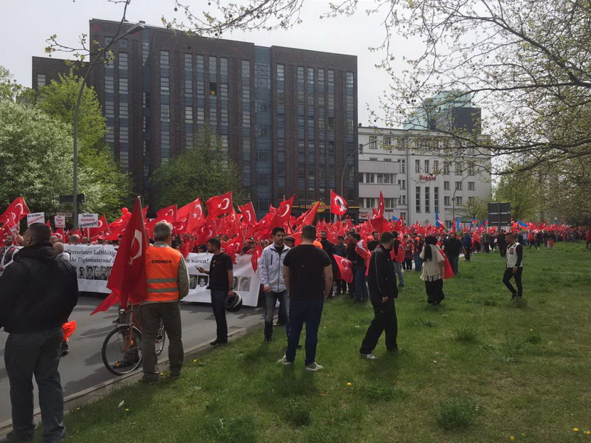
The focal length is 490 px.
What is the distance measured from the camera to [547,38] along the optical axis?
8156mm

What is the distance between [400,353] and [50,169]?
28063 mm

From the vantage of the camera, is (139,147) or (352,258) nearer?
(352,258)

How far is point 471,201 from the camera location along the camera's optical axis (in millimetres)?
70938

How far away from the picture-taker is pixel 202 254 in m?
13.6

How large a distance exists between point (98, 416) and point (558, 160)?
9.23 meters

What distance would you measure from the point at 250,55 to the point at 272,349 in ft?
217

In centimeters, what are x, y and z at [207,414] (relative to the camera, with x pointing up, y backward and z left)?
(-189, -479, 87)

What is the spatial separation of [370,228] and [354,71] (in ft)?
192

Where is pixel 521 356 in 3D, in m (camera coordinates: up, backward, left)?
(-1.88, -6.82, -3.16)

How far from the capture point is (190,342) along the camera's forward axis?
8.48 m

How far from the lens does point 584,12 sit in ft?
25.8

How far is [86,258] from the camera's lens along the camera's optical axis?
48.6 ft

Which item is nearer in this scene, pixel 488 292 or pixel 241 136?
pixel 488 292

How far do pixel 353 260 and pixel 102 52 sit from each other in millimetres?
9295

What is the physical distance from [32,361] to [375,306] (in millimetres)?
4319

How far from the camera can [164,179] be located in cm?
5228

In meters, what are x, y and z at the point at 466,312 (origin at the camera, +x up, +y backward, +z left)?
(-1.97, -10.55, -3.69)

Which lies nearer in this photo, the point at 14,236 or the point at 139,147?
the point at 14,236

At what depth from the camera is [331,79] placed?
73.1 meters

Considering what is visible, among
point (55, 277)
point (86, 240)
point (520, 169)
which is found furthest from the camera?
point (86, 240)

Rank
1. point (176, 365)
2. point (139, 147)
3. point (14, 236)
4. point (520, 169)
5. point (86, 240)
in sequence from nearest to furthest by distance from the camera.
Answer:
point (176, 365)
point (520, 169)
point (14, 236)
point (86, 240)
point (139, 147)

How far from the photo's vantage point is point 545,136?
10.3 m
